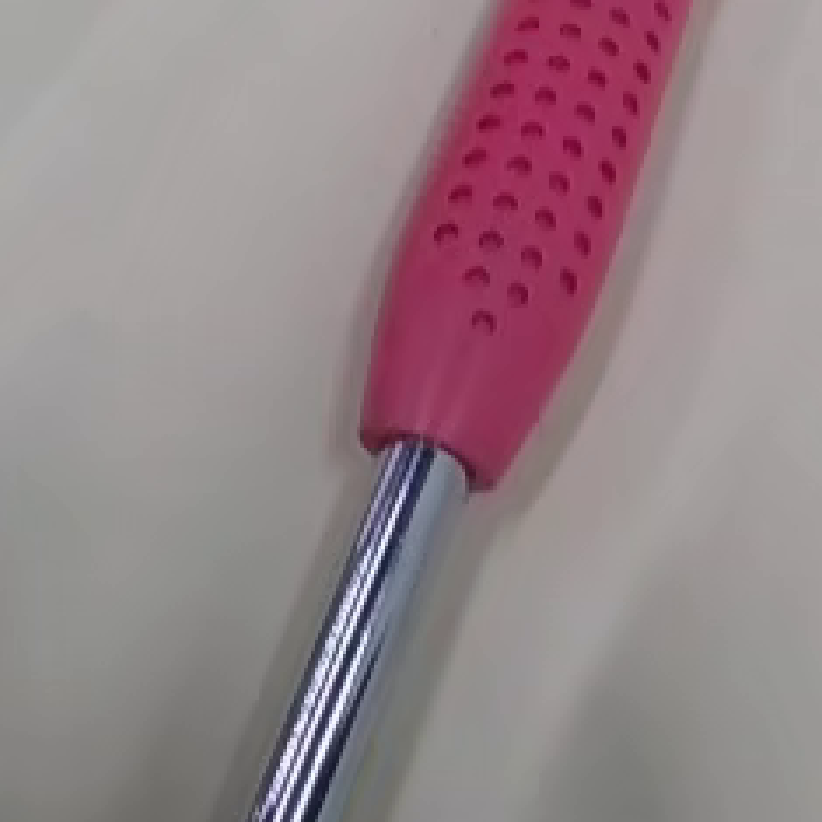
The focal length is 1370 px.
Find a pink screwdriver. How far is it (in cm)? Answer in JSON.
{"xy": [529, 187], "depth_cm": 13.9}
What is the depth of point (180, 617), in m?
0.135
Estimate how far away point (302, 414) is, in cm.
14.2
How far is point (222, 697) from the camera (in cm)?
13.2
